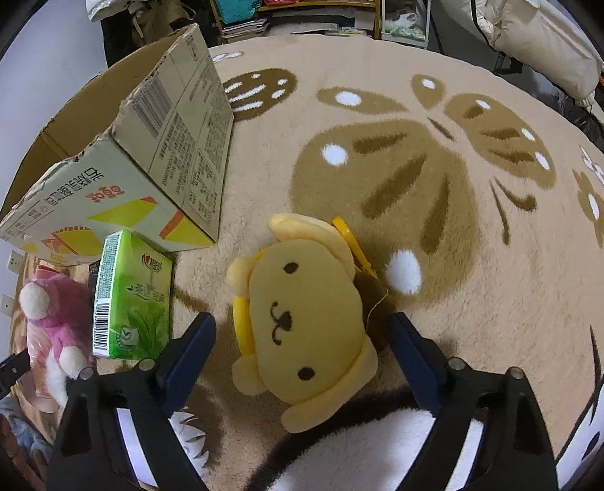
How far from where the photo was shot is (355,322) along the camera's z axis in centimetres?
9.7

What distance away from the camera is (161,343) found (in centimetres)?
12.3

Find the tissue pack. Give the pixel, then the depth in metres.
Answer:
[132,295], 0.109 metres

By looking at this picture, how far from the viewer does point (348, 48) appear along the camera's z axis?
0.28 metres

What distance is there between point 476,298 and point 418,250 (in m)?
0.05

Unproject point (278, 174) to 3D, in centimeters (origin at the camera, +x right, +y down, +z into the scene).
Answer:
(-1.8, -5.4, 17.4)

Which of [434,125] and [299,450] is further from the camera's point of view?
[434,125]

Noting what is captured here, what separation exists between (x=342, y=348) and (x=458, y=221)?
0.406ft

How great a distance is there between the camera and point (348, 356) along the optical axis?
0.300 feet

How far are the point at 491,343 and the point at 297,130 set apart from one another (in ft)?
0.73

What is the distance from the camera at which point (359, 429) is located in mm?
100

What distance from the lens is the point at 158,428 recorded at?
4.1 centimetres

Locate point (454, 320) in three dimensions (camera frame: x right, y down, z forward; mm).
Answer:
(93, 45, 119)

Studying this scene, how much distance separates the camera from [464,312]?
120 millimetres

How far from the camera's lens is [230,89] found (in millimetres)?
237

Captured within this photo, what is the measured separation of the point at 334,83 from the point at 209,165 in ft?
0.57

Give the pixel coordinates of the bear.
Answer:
(55,314)

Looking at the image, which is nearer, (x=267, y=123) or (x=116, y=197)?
(x=116, y=197)

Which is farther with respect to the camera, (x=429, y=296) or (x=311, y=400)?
(x=429, y=296)
